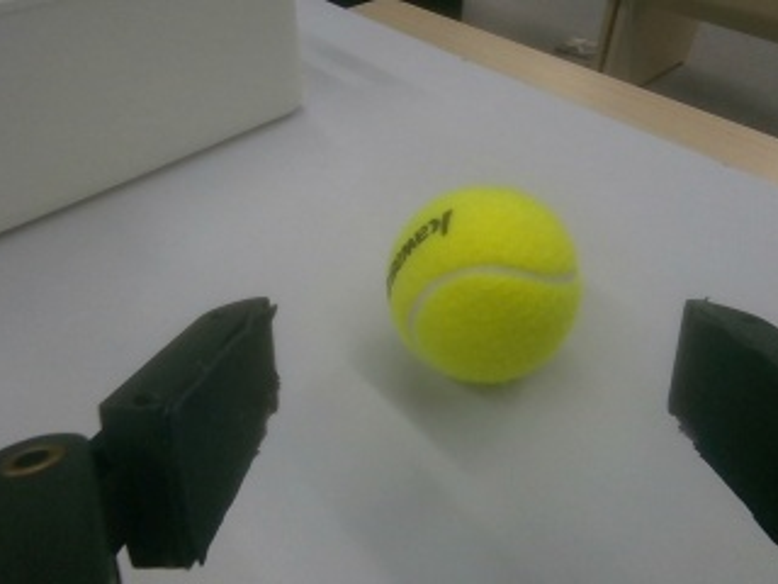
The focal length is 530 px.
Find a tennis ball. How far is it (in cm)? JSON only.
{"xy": [482, 285], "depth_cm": 15.4}
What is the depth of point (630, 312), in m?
0.222
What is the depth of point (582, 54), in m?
2.047
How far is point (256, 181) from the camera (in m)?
0.285
